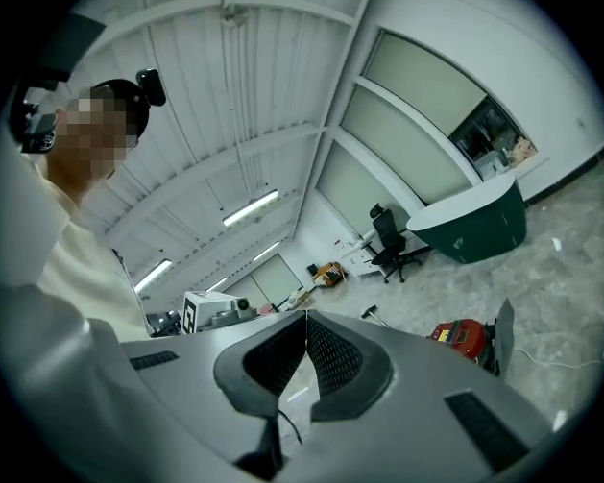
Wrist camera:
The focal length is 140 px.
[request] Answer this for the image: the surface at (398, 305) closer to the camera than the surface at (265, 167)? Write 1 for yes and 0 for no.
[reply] 1
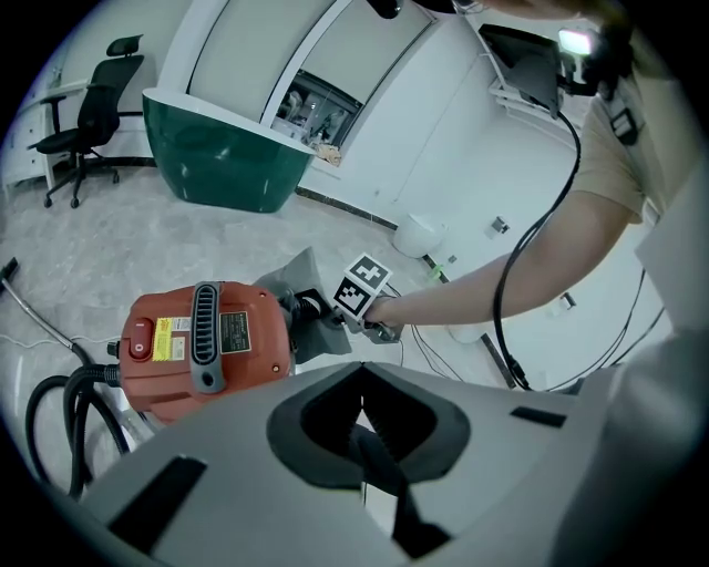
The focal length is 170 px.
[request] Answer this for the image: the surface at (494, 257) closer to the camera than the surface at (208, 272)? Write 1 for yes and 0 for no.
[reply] 0
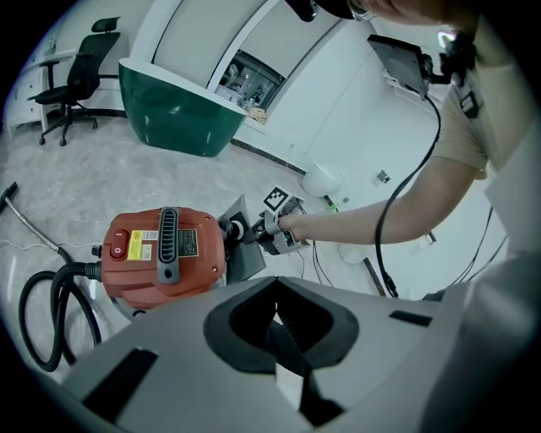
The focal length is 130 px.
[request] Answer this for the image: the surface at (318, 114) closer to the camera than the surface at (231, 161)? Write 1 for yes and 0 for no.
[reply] 0
